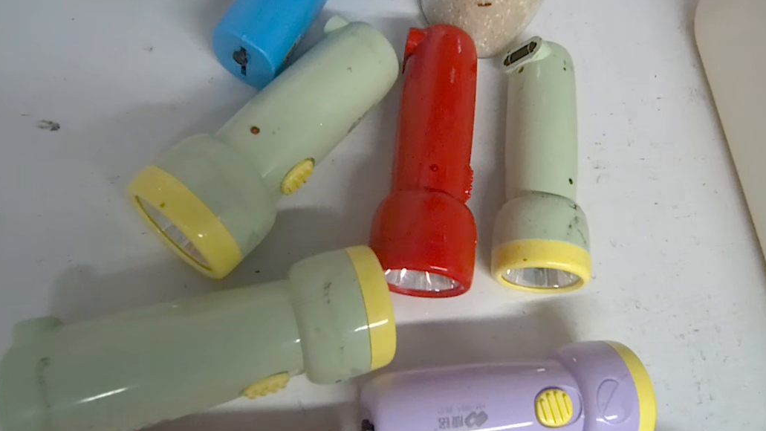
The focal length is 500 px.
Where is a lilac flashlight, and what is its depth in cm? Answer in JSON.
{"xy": [472, 415], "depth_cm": 18.7}
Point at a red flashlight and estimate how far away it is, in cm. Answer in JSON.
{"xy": [423, 229], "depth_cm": 19.9}
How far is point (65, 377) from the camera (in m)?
0.149
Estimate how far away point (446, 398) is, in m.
0.187
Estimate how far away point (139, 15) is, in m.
0.224
